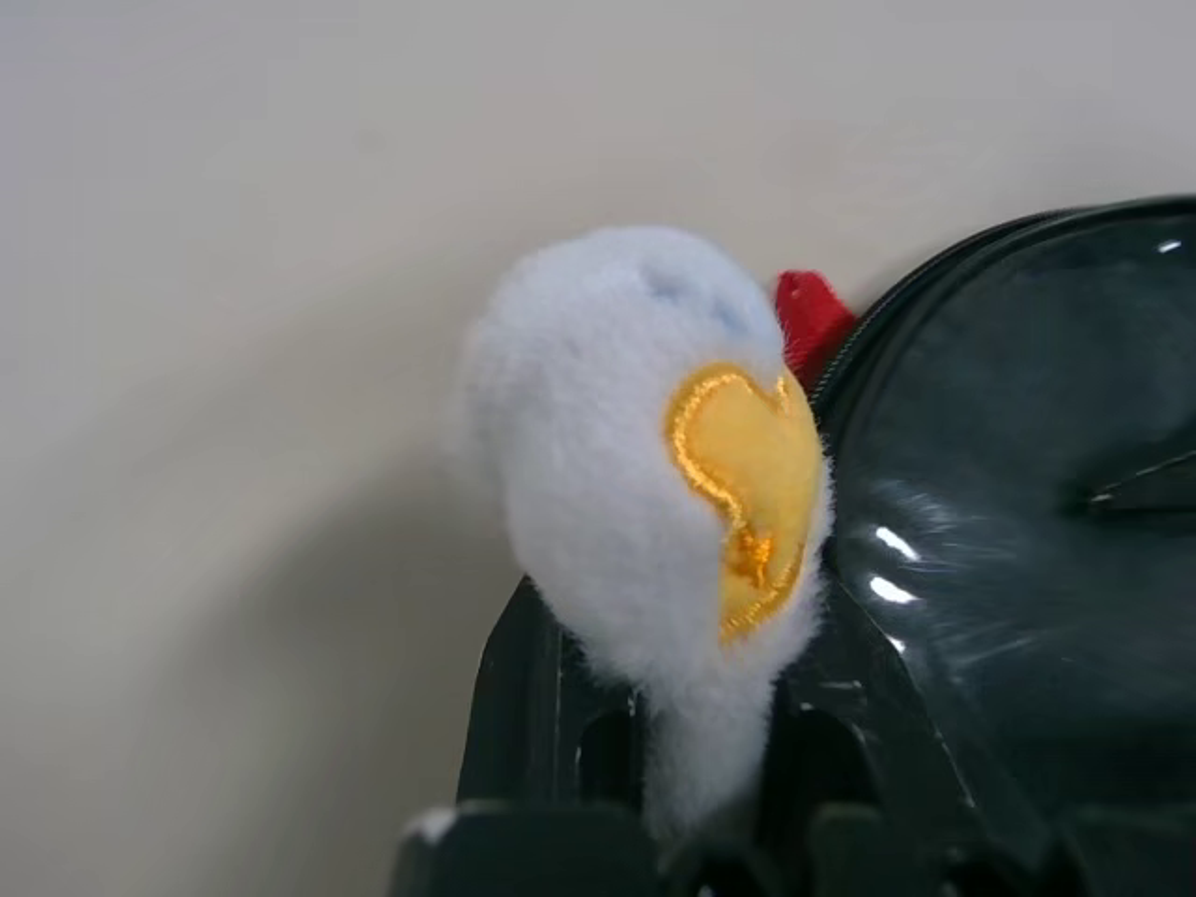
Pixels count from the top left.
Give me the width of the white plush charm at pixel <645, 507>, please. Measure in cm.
3.0 cm
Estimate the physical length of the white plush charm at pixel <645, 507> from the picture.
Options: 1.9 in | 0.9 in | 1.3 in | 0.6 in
1.9 in
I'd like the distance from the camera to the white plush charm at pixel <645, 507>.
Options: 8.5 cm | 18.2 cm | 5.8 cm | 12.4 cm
5.8 cm
